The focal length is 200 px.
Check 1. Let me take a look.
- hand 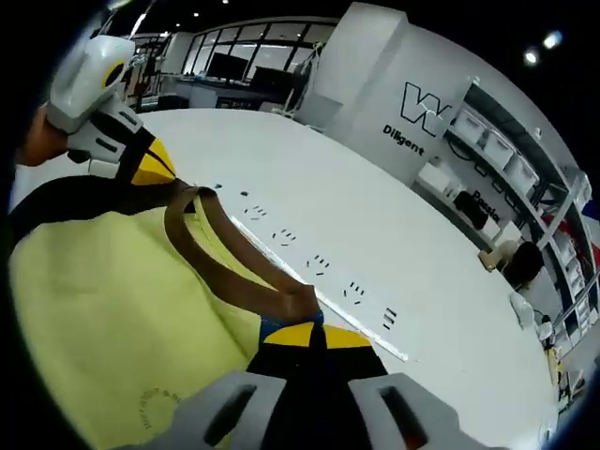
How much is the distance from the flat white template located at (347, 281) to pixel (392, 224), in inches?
around 7.4 in
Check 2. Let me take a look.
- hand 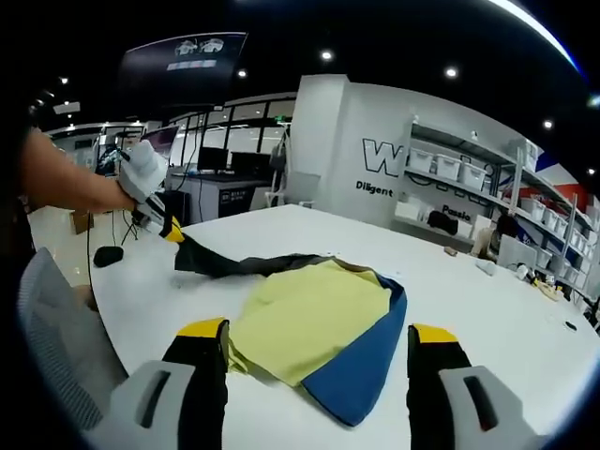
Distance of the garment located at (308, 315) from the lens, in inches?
around 12.3 in
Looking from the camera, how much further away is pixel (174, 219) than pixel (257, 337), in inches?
around 3.4 in
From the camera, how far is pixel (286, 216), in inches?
around 38.4 in
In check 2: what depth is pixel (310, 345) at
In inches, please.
around 9.6 in
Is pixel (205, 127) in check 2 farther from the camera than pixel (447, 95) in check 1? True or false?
true
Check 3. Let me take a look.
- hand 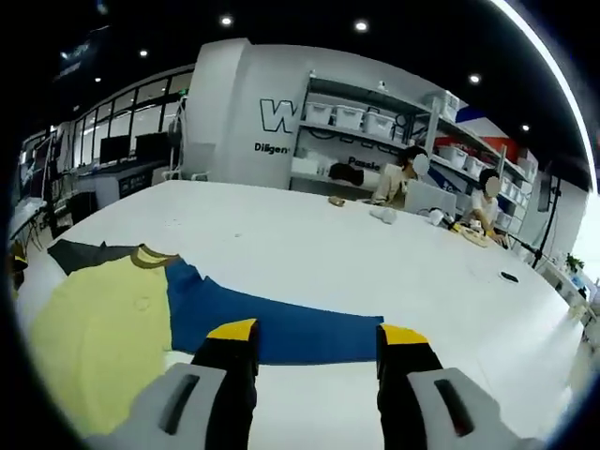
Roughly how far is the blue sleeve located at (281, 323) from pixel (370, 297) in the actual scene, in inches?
around 7.0 in
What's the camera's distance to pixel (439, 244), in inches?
around 26.8 in
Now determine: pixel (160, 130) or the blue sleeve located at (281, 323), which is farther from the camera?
pixel (160, 130)
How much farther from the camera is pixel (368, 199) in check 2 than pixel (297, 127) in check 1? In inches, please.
77.6 in
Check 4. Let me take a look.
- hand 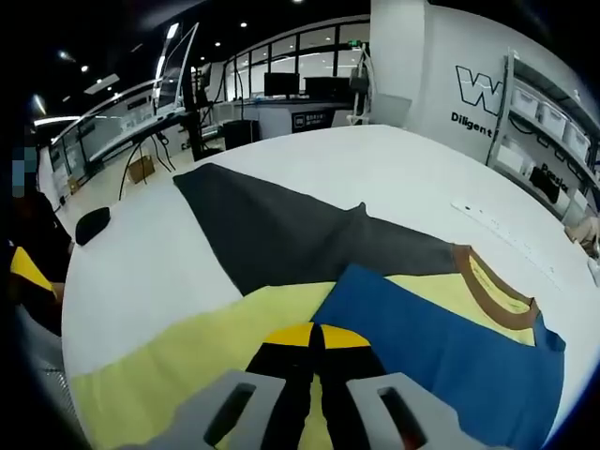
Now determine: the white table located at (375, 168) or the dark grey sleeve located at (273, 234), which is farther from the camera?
the white table
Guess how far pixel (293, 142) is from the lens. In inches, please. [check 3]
around 71.7 in
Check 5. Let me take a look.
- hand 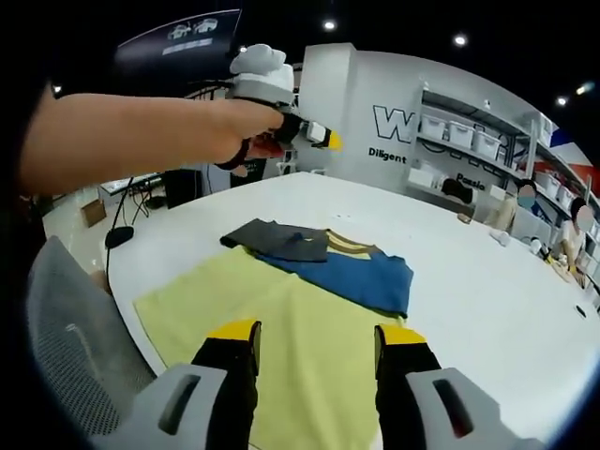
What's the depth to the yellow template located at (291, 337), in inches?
around 8.8 in
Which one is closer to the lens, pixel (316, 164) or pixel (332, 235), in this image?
pixel (332, 235)
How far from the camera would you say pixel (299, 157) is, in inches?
around 96.7 in
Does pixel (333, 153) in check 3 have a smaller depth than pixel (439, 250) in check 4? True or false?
false
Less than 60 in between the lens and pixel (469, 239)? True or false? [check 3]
true
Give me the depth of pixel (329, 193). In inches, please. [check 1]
around 12.1 in
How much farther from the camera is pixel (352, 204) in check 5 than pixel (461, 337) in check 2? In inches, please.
17.7 in
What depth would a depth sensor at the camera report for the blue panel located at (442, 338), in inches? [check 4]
around 4.0 in
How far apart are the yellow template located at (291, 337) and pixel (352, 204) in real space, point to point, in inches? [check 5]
around 23.5 in
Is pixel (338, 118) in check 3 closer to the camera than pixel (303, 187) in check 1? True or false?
false
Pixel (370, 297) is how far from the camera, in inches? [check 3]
around 13.8 in
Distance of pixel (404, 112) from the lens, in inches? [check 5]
around 79.7 in
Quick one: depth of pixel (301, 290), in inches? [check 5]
around 12.0 in
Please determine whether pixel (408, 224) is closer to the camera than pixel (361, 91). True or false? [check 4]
true
